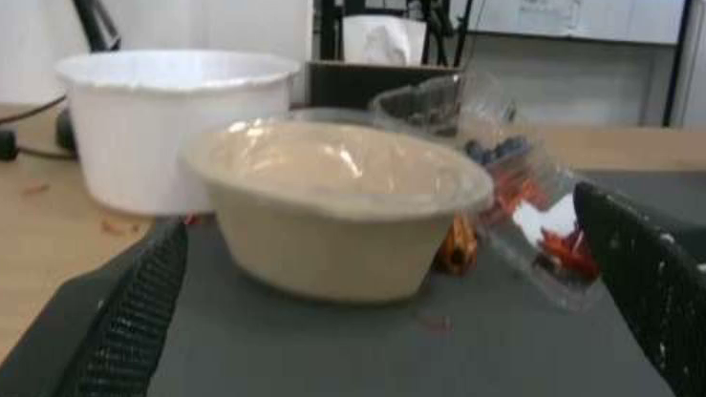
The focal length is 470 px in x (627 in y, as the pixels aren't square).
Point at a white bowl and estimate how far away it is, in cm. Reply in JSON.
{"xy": [139, 105], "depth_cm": 36.3}
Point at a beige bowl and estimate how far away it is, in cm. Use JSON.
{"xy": [334, 212], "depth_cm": 25.1}
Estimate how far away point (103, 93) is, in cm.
36.4
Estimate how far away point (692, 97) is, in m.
2.81
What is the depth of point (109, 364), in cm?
8.1
